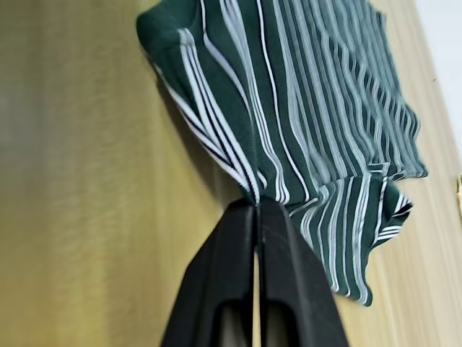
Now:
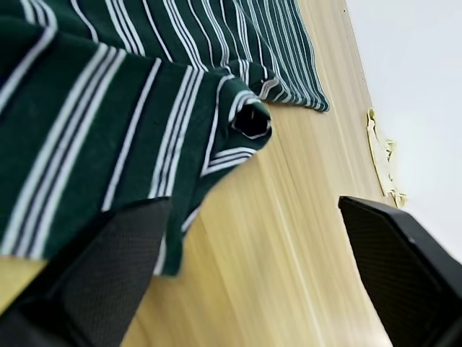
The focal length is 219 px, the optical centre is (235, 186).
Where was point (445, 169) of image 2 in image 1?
out of view
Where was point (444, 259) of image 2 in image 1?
on the gripper
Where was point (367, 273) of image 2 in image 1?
on the gripper
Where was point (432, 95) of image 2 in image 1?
out of view
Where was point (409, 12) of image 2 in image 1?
out of view
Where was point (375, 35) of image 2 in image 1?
out of view
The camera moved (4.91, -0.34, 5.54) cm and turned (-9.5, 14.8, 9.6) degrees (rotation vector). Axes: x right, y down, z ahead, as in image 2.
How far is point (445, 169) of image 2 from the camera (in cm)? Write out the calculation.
Same point in image 1: out of view, so can't triangulate
Depth by eye ≈ 54.5 cm
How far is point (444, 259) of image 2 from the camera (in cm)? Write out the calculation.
Same point in image 1: it moves with the camera, so can't triangulate
Depth by eye ≈ 5.8 cm
